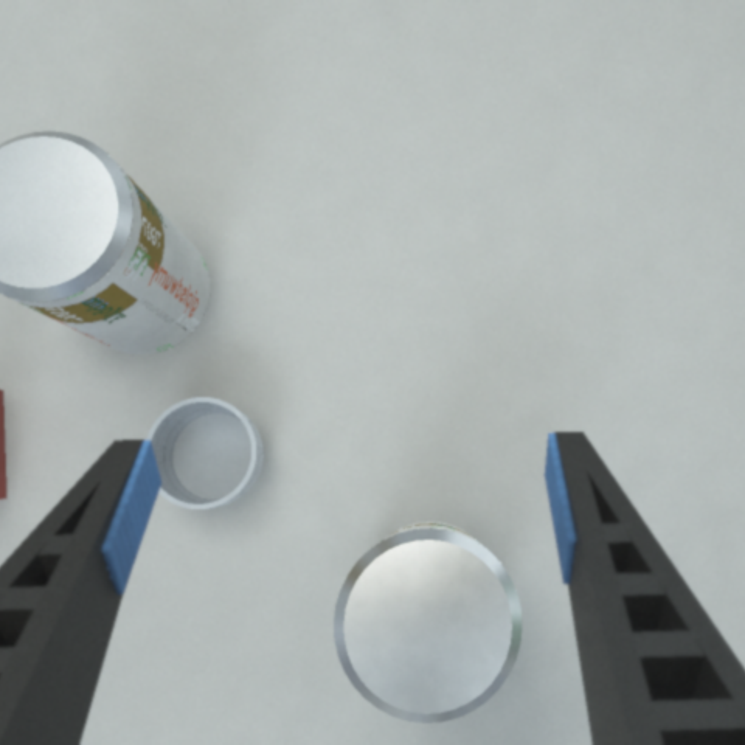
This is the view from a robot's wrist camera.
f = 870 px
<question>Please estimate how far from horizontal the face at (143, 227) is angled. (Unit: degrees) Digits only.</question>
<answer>90</answer>
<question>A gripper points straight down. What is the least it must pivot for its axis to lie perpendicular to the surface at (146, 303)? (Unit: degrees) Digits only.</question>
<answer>90</answer>
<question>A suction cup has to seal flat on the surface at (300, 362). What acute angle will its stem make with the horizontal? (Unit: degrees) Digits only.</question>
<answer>90</answer>
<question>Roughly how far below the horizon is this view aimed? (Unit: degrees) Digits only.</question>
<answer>80</answer>
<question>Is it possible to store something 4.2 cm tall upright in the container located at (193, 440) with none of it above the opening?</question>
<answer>no</answer>
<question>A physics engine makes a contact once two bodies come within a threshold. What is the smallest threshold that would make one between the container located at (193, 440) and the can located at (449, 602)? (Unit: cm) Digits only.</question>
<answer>6.4</answer>
